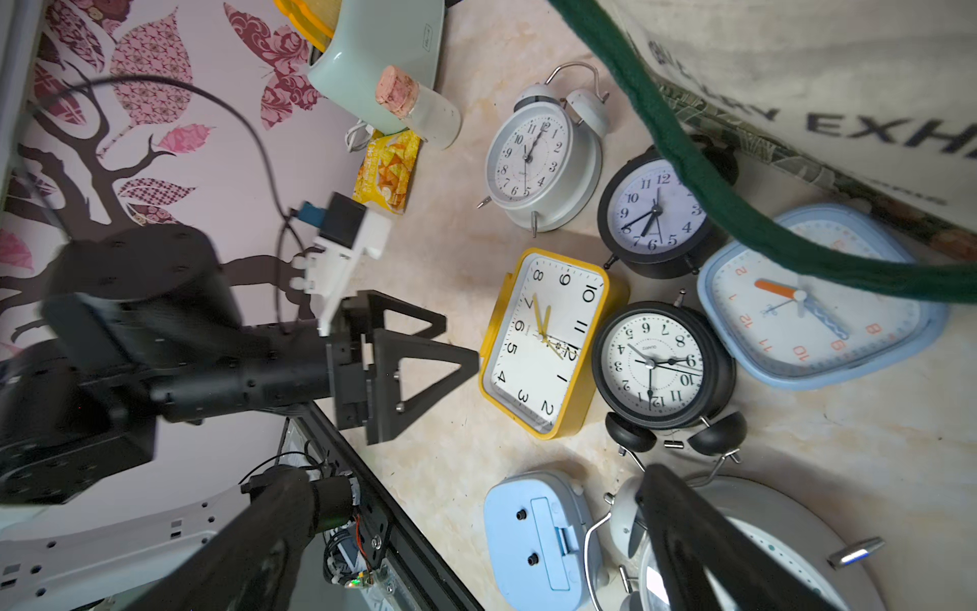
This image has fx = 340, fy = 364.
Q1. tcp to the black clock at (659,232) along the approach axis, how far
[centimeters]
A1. about 19.2 centimetres

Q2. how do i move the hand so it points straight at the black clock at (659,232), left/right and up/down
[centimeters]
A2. 13.8 centimetres right, 1.0 centimetres up

